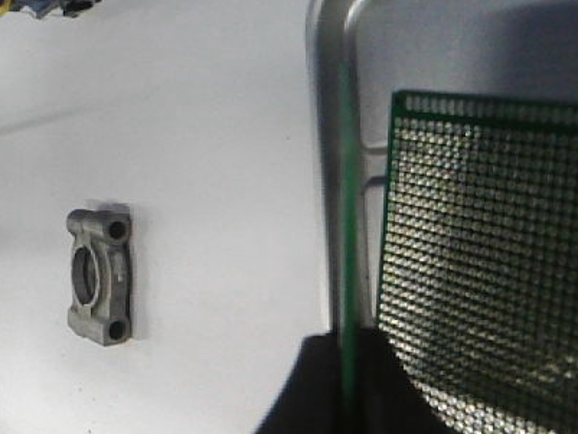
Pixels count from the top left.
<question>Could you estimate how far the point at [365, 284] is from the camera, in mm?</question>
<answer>182 millimetres</answer>
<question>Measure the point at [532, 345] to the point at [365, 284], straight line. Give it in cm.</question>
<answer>4.9 centimetres</answer>
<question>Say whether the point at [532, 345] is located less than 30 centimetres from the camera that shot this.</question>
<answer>yes</answer>
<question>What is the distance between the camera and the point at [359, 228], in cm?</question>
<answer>18.2 centimetres</answer>
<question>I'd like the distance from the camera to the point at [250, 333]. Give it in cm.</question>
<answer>23.0 centimetres</answer>
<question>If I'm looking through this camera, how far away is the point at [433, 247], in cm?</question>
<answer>16.2 centimetres</answer>
